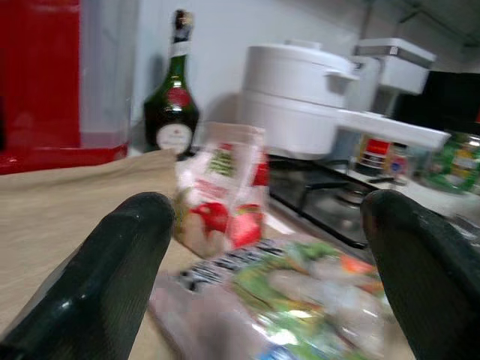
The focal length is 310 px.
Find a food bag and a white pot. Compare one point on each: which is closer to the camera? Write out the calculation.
Food bag: at (220, 200), depth ≈ 24.8 cm
White pot: at (297, 71), depth ≈ 45.9 cm
Comparison: 24.8 < 45.9
Closer to the camera: food bag
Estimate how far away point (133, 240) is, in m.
0.07
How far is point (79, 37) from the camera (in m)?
0.29
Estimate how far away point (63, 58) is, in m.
0.29
